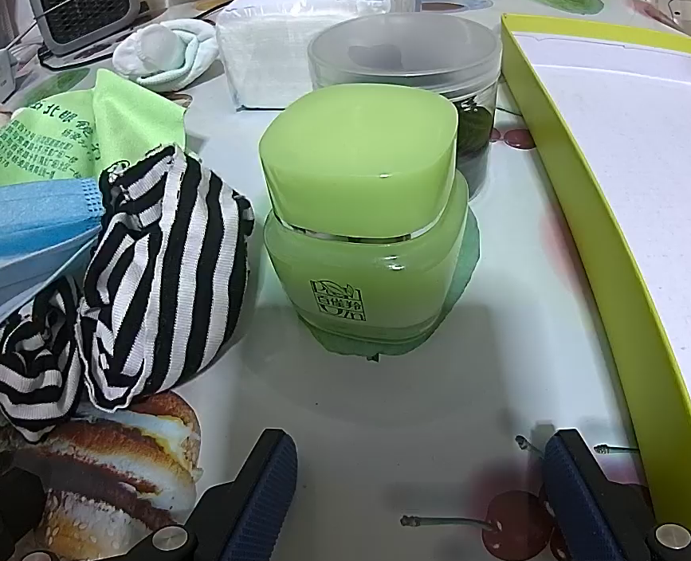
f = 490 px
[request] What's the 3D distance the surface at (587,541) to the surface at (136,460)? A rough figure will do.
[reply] They're about 5 in apart.
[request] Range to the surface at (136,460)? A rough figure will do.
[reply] The camera is 5 in from the surface at (136,460).
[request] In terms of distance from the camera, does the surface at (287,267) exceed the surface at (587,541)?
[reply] yes
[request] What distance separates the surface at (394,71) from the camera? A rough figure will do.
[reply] 6 in or so.
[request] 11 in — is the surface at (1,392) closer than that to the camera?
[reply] yes
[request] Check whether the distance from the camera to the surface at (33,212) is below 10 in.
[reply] yes
